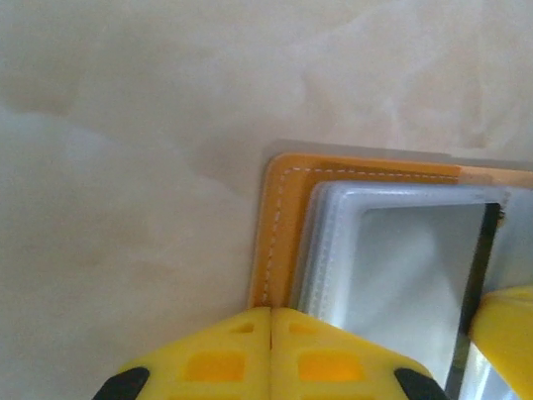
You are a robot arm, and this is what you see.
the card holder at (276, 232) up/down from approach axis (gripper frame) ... 22 mm up.
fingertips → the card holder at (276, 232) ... 24 mm.
